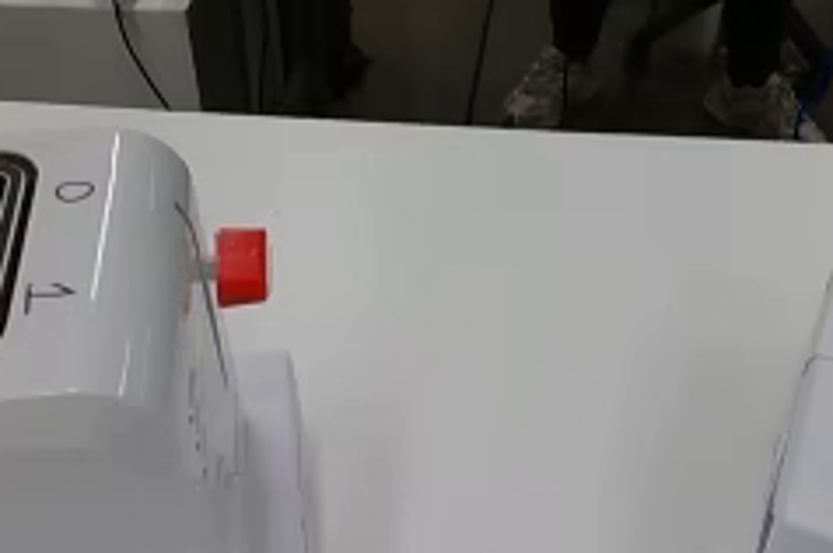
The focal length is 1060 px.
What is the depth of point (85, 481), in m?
0.326
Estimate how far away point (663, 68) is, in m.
2.171
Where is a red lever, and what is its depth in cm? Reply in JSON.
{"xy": [243, 267], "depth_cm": 40.0}
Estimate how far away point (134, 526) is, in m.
0.341
